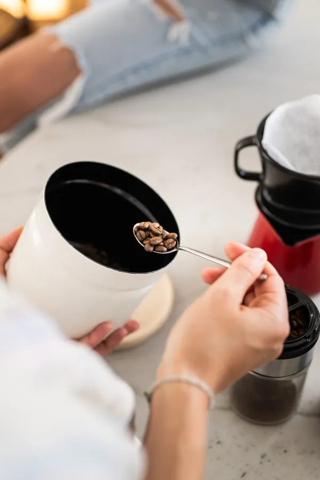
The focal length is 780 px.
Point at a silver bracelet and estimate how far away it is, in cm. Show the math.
Pixel: (183, 381)
Edges: (152, 384), (212, 390)
Apparent span = √((212 − 152)² + (390 − 384)²) = 60 px
Physical span ≈ 4.9 cm
Depth = focal length × physical span / apparent span = 780 × 4.9 / 60 = 63.7 cm
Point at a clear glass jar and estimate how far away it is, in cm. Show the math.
Pixel: (268, 397)
Edges: (231, 404), (302, 391)
Apparent span = √((302 − 231)² + (404 − 391)²) = 72 px
Physical span ≈ 7.2 cm
Depth = focal length × physical span / apparent span = 780 × 7.2 / 72 = 78.0 cm
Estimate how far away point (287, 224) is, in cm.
83.5
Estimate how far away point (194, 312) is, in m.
0.69
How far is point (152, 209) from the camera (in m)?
0.81
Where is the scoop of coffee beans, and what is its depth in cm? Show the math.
Pixel: (155, 237)
Edges: (135, 228), (175, 246)
Apparent span = √((175 − 135)² + (246 − 228)²) = 44 px
Physical span ≈ 4.4 cm
Depth = focal length × physical span / apparent span = 780 × 4.4 / 44 = 78.0 cm
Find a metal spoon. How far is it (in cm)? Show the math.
Pixel: (194, 252)
Edges: (134, 234), (266, 277)
Apparent span = √((266 − 134)² + (277 − 234)²) = 139 px
Physical span ≈ 13.0 cm
Depth = focal length × physical span / apparent span = 780 × 13.0 / 139 = 72.9 cm
